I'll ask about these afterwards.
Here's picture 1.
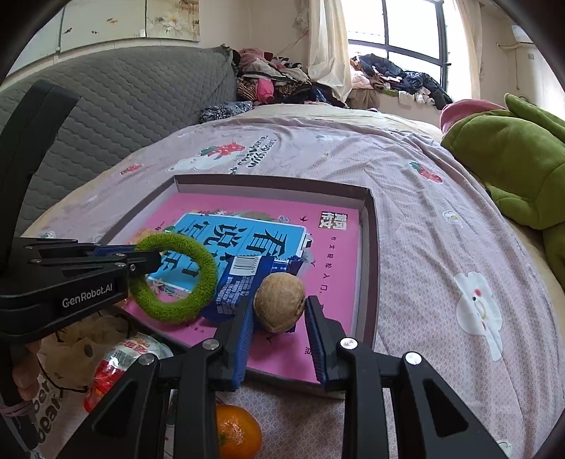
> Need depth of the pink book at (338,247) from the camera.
20.9 cm.
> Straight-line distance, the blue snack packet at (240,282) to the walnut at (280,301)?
5.6 cm.
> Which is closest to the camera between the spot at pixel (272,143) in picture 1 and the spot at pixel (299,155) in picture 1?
The spot at pixel (299,155) in picture 1.
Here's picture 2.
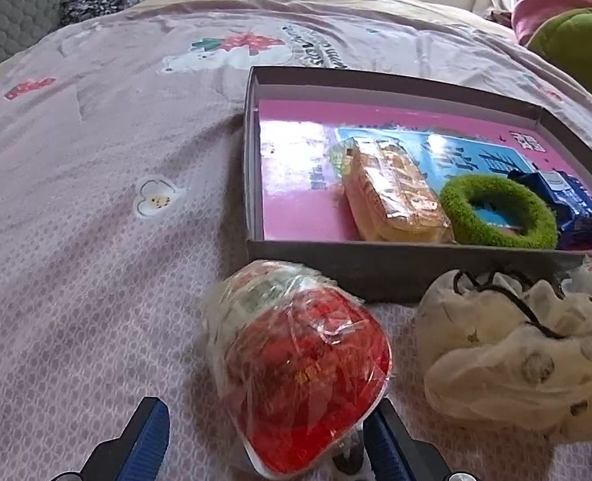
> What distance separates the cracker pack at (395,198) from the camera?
18.2 cm.
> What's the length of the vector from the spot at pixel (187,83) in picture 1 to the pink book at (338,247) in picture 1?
127.4 cm.
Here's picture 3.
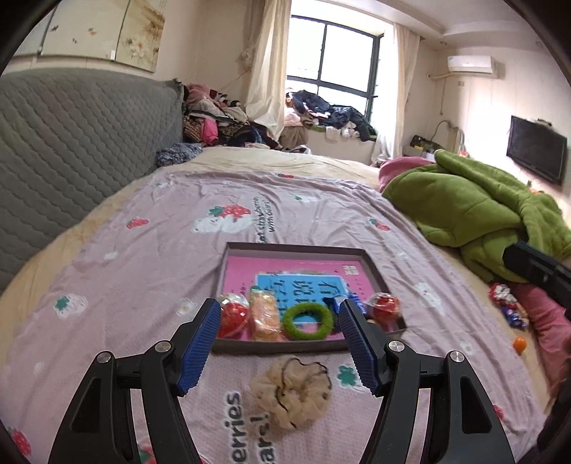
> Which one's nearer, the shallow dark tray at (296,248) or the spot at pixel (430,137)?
The shallow dark tray at (296,248).
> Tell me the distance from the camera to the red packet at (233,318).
26.9 cm.
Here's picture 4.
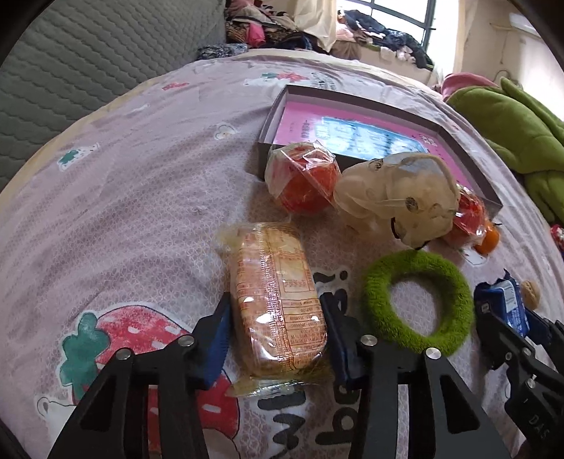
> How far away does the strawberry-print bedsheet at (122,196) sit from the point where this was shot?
15.4 cm.
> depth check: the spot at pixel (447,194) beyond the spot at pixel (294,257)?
No.
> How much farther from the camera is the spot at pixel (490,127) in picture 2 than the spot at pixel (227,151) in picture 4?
12.4 cm.
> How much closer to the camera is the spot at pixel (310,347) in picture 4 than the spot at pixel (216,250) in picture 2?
10.0 cm.
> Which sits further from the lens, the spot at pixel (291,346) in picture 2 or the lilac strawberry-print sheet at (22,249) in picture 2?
The lilac strawberry-print sheet at (22,249) in picture 2.
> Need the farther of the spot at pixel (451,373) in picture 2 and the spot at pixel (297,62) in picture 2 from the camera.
The spot at pixel (297,62) in picture 2.
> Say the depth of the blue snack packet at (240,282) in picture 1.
15.4 cm.
